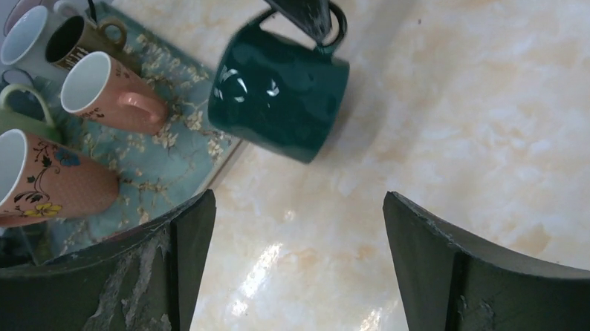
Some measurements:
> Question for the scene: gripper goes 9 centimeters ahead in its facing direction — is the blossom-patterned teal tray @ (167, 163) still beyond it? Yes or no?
yes
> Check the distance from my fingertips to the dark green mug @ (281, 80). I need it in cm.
about 9.3 centimeters
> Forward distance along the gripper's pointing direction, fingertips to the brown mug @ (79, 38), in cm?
about 24.0 centimeters
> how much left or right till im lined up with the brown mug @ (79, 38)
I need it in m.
0.244 meters to the left
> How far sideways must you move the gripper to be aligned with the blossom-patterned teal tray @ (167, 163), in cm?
15.2 centimeters to the left
